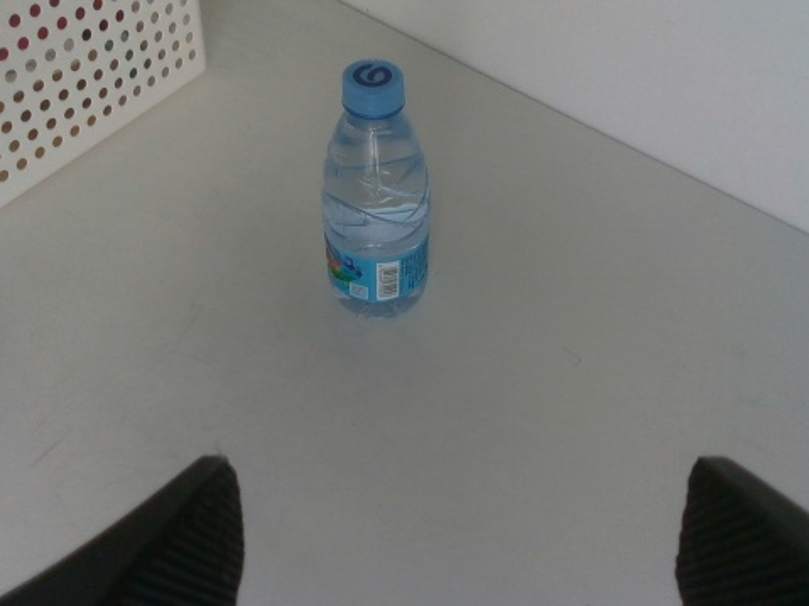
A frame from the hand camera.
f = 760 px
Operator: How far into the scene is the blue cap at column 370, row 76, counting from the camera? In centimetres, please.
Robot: around 38.5 cm
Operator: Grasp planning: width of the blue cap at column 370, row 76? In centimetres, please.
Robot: around 2.9 cm
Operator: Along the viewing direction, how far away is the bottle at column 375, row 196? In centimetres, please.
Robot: around 40.8 cm
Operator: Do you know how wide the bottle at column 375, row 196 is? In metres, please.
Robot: around 0.058 m
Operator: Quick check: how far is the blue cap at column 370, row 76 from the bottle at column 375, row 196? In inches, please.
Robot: around 2.4 in
